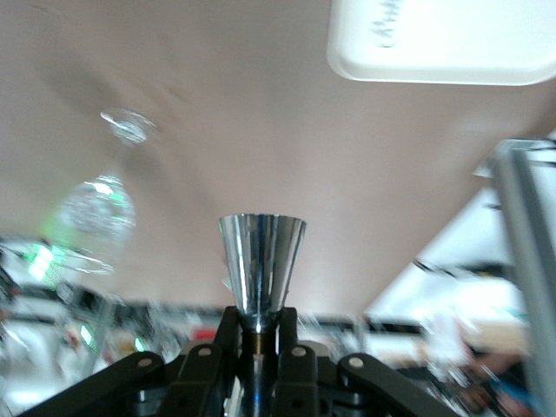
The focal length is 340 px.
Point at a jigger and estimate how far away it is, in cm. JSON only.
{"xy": [261, 242], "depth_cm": 13.9}
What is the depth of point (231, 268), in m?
0.148
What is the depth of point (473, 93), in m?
0.356
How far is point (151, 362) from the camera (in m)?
0.110
